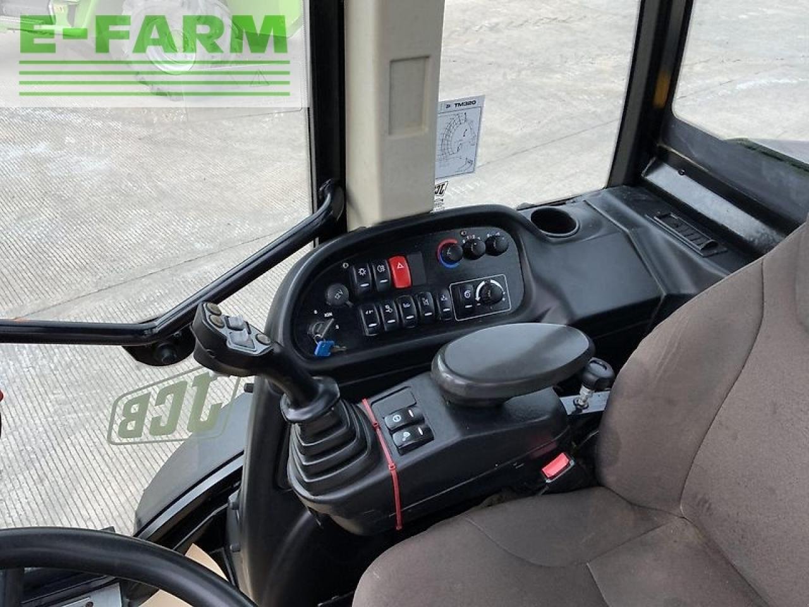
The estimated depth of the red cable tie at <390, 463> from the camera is 116.1cm.
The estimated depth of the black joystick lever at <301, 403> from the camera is 110.1cm.
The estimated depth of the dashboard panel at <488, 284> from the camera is 134.8cm.
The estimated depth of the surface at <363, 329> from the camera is 128.9cm.
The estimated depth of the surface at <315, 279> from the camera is 126.5cm.
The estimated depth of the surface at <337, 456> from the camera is 114.4cm.
